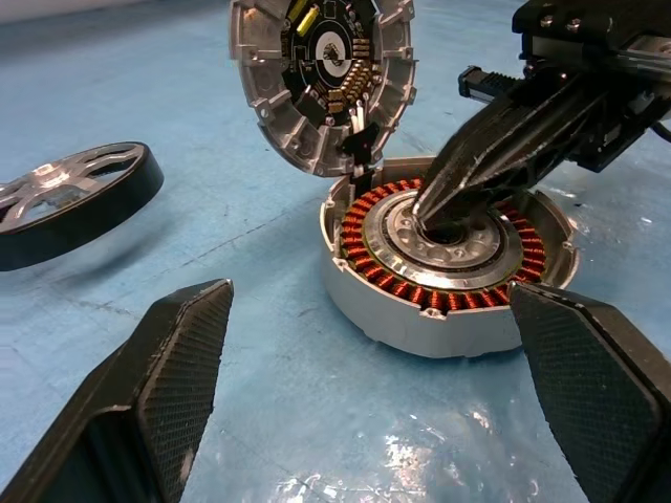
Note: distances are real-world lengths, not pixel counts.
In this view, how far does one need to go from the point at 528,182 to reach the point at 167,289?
0.459 feet

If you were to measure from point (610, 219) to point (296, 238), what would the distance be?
156 millimetres

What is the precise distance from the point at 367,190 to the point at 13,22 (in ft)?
1.564

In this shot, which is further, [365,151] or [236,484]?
[365,151]

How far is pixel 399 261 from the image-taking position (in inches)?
5.53

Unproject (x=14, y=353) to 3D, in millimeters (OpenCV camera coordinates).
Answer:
(-110, 34, 138)

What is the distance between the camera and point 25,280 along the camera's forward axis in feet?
0.539

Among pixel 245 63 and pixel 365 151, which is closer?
pixel 245 63

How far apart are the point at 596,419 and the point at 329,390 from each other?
0.079 meters

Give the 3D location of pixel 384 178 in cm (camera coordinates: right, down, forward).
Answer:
(2.1, -3.4, 18.2)

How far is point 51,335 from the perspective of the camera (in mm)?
143

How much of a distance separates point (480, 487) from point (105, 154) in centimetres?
20.3

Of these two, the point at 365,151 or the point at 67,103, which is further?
the point at 67,103

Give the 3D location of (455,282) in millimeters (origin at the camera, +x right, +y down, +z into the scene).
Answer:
(38, 9, 133)

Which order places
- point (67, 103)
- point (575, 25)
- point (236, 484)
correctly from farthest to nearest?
point (67, 103), point (575, 25), point (236, 484)

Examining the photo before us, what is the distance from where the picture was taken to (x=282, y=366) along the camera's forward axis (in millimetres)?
138

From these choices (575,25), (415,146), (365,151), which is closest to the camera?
(575,25)

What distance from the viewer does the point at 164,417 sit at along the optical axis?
6.6 cm

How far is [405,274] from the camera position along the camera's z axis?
13.6 centimetres

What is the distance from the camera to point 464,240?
145mm

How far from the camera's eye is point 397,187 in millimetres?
177

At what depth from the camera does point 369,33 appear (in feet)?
0.518

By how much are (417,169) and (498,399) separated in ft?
0.330
